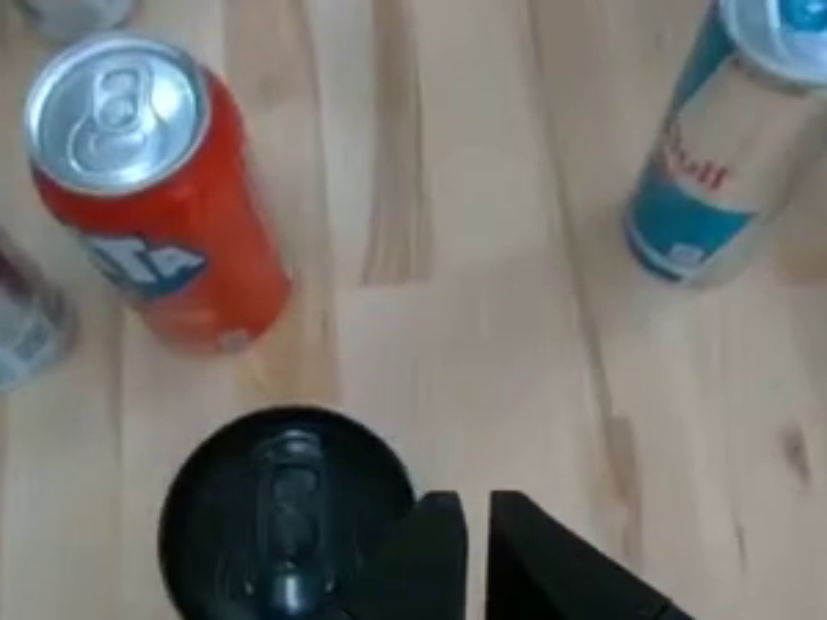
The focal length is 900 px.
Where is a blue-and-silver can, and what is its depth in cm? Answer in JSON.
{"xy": [803, 42], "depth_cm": 24.1}
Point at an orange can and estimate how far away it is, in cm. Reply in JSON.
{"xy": [136, 119], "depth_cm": 25.2}
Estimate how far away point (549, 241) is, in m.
0.370
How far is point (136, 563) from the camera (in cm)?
33.5
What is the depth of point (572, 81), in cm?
39.3
